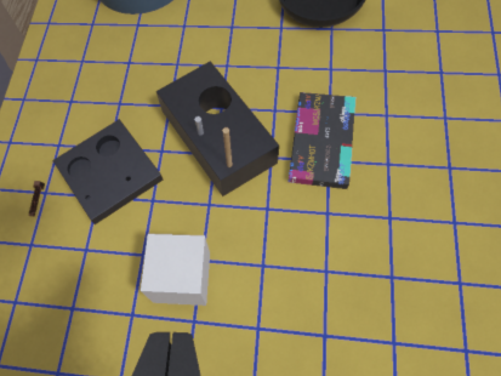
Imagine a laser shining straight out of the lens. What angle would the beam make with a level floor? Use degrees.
64°.

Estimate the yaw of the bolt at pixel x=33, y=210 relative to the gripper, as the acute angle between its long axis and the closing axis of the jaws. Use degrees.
86°.

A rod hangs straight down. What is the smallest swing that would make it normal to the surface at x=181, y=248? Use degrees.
0°.

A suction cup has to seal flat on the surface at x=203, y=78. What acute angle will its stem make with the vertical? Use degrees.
0°.

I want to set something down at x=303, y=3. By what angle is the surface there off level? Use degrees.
0°.

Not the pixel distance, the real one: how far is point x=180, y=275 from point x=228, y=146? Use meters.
0.10 m.

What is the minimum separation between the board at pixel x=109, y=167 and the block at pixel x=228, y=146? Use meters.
0.03 m.

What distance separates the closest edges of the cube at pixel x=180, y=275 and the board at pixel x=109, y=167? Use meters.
0.05 m.

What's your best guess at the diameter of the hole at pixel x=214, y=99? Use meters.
0.03 m.

